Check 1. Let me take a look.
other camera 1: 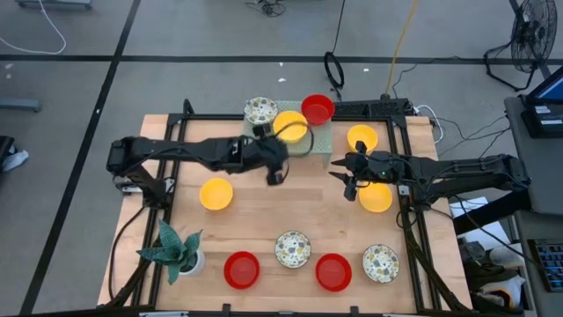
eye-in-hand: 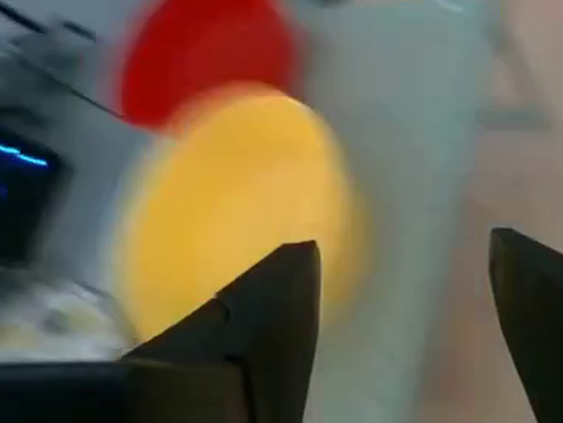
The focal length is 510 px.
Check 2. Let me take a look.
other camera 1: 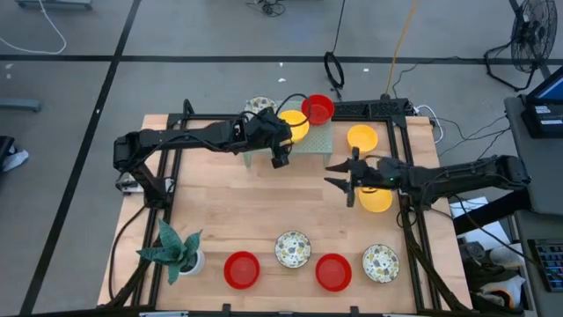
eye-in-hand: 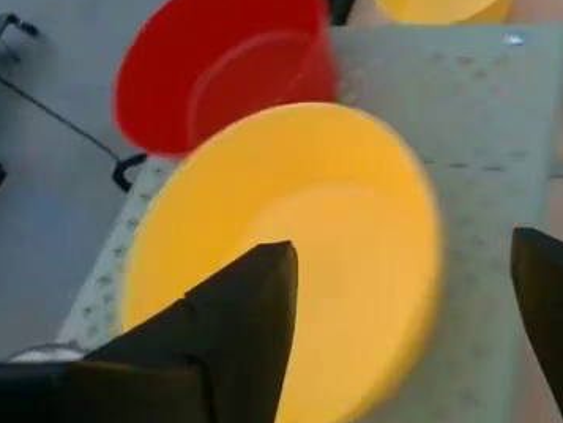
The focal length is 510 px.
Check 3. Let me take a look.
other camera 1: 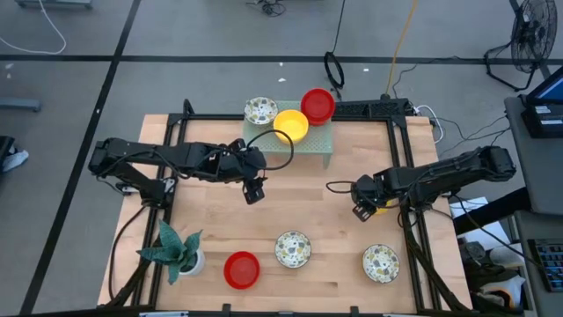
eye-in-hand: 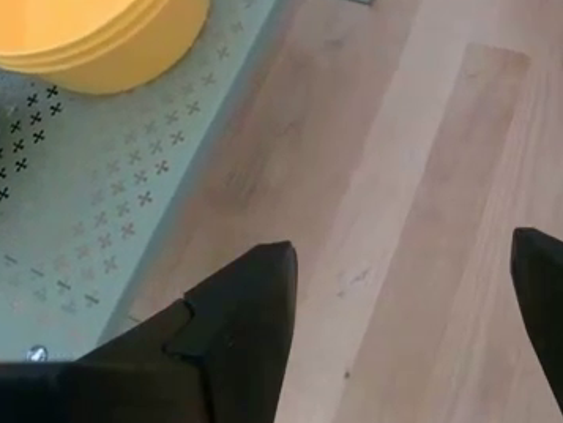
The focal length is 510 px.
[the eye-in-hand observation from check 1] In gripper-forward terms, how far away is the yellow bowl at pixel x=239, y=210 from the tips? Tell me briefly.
Roughly 5.0 inches.
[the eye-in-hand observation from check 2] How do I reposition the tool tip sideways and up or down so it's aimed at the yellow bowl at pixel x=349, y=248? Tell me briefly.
Slide 0.5 inches left and 1.7 inches down.
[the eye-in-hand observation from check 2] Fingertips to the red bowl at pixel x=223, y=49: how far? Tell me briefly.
Around 8.6 inches, I'd say.
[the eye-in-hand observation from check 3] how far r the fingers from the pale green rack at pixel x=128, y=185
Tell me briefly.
Roughly 6.6 inches.
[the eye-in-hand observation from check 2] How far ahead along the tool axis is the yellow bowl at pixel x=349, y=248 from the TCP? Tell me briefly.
2.9 inches along the approach axis.
